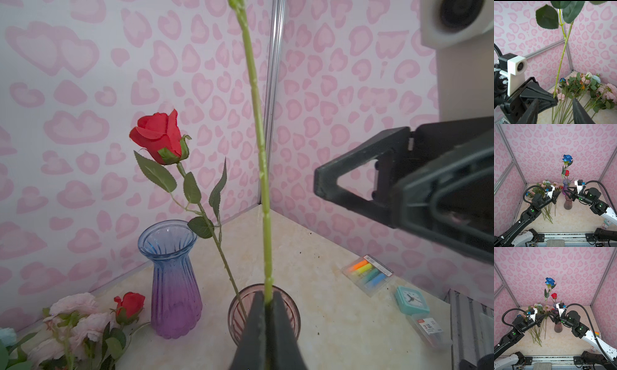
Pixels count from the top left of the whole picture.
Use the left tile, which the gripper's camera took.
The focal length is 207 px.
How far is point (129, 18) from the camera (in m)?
0.440
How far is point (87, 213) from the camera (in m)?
0.479
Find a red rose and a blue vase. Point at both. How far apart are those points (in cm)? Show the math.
Red rose: at (157, 135), depth ~ 22.3 cm
Blue vase: at (174, 282), depth ~ 39.2 cm
Offset across the image ~ 22.7 cm
Depth offset = 39.2 - 22.3 = 16.9 cm
Total distance = sqrt(offset across the image**2 + depth offset**2) = sqrt(22.7**2 + 16.9**2) = 28.3 cm
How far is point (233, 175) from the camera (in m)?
0.815
